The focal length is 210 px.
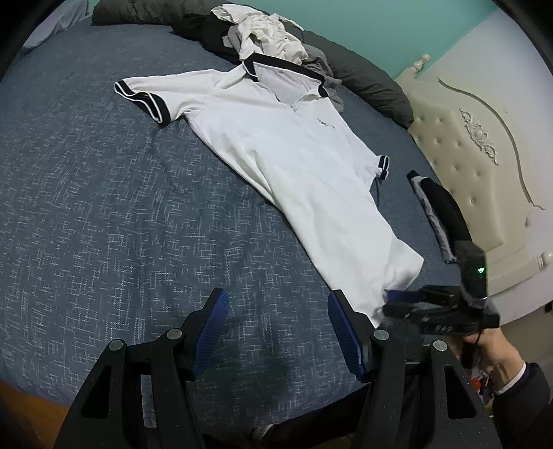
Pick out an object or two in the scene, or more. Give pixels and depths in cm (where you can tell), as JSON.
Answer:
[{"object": "blue bedspread", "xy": [103, 207], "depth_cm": 17.3}, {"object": "white polo shirt", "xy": [294, 162], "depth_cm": 34.8}, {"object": "dark grey pillow", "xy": [373, 90], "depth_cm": 80.6}, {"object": "cream headboard", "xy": [466, 145]}]

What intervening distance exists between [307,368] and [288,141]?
363mm

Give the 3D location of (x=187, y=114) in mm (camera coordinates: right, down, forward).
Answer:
(-137, -186, 272)

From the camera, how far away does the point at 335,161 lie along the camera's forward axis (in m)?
0.420

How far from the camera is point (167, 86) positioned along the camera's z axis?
10.37 inches

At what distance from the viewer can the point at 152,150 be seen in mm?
233

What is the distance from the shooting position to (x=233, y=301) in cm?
20.8

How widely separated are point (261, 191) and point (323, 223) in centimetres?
10.2

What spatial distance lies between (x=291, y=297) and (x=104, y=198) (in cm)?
24.5

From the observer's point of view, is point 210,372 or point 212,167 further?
point 212,167

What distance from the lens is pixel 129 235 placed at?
180 mm

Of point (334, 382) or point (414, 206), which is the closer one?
point (334, 382)

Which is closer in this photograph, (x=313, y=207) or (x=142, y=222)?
(x=142, y=222)

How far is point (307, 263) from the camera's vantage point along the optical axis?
0.279 meters

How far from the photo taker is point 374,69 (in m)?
0.806

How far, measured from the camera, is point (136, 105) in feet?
0.778

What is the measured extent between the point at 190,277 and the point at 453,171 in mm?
1177

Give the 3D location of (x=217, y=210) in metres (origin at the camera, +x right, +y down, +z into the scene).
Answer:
(-0.070, -0.029, 0.249)
